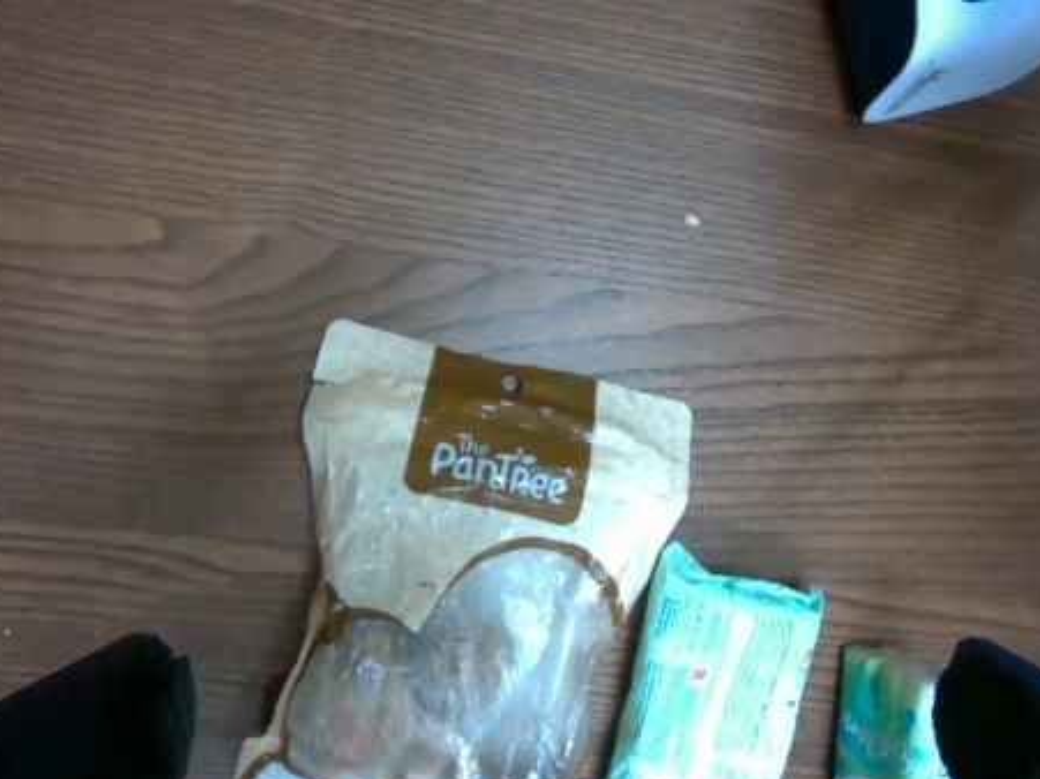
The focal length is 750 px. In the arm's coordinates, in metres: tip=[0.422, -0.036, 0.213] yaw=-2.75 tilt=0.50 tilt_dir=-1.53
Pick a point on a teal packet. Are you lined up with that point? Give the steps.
Teal packet: pixel (729, 637)
Where the gripper would land: (444, 511)
Offset right in the image ≈ 0.115 m
Offset up in the image ≈ -0.053 m
Image right, in the arm's axes = (cos(yaw), sin(yaw)) = (cos(-2.75), sin(-2.75)) = (-0.924, -0.382)
Image up, in the arm's axes = (-sin(yaw), cos(yaw)) = (0.382, -0.924)
Move = offset right × image right + offset up × image up = 0.115 × (-0.924, -0.382) + (-0.053) × (0.382, -0.924) = (-0.127, 0.005) m
New position = tip + move = (0.422, -0.036) + (-0.127, 0.005) = (0.295, -0.031) m
Length of the move = √((-0.127)² + 0.005²) = 0.127 m
Lined up (within 0.02 m)? 0.127 ≥ 0.02, so no
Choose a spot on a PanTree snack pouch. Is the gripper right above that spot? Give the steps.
PanTree snack pouch: pixel (503, 471)
Where the gripper would land: (444, 511)
Offset right in the image ≈ 0.022 m
Offset up in the image ≈ 0.015 m
Image right, in the arm's axes = (cos(yaw), sin(yaw)) = (cos(-2.75), sin(-2.75)) = (-0.924, -0.382)
Image up, in the arm's axes = (-sin(yaw), cos(yaw)) = (0.382, -0.924)
Move = offset right × image right + offset up × image up = 0.022 × (-0.924, -0.382) + 0.015 × (0.382, -0.924) = (-0.015, -0.022) m
New position = tip + move = (0.422, -0.036) + (-0.015, -0.022) = (0.407, -0.058) m
Length of the move = √((-0.015)² + (-0.022)²) = 0.027 m
Lined up (within 0.02 m)? 0.027 ≥ 0.02, so no
